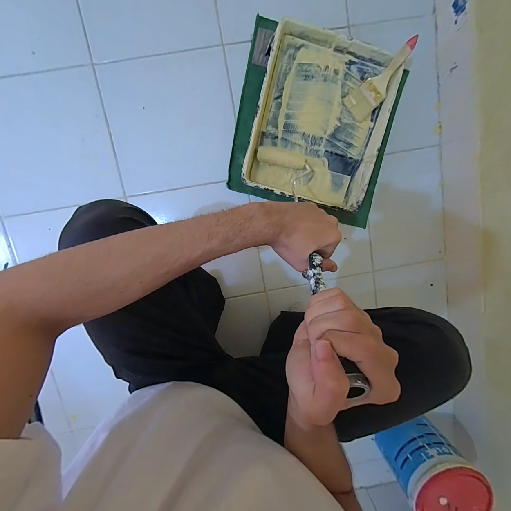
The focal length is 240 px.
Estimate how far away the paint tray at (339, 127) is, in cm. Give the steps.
Edge pixels: (345, 36), (307, 199)
Physical span: about 38.0 cm
Apparent span = sqrt((345 - 307)^2 + (199 - 36)^2) = 167 px
Distance from the camera = focal length * physical span / apparent span = 240 * 38.0 / 167 = 54.6 cm
